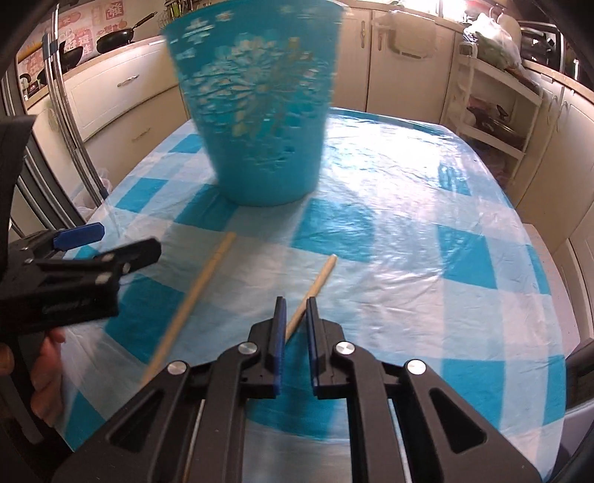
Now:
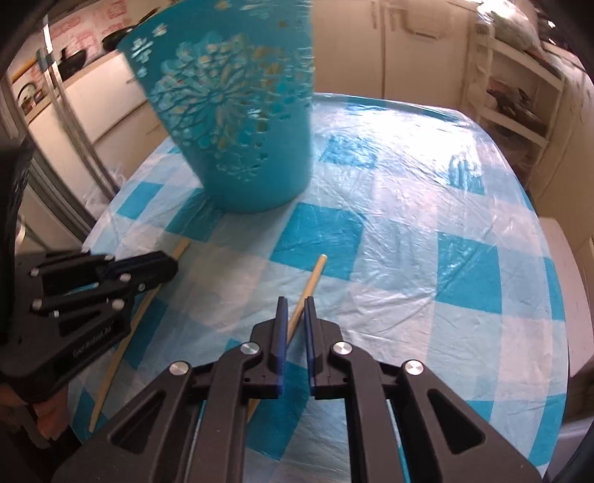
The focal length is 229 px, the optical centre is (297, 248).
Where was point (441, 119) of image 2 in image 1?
[428, 132]
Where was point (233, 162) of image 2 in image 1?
[262, 153]
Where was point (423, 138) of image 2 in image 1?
[414, 148]
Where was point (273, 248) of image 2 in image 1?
[293, 237]
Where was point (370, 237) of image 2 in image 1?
[380, 227]
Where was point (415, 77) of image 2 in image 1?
[397, 95]
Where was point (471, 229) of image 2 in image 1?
[462, 223]
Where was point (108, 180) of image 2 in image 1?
[95, 182]
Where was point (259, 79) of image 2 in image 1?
[300, 79]
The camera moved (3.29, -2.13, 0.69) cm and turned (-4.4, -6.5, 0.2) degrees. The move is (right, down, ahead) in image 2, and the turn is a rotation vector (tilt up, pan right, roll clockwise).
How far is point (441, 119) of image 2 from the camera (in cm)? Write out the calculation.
In image 1: (428, 132)
Lens distortion: too large to triangulate
Depth by eye: about 22.8 cm
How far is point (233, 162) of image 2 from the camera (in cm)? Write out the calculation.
In image 1: (262, 153)
Lens distortion: too large to triangulate
Depth by eye: about 13.4 cm
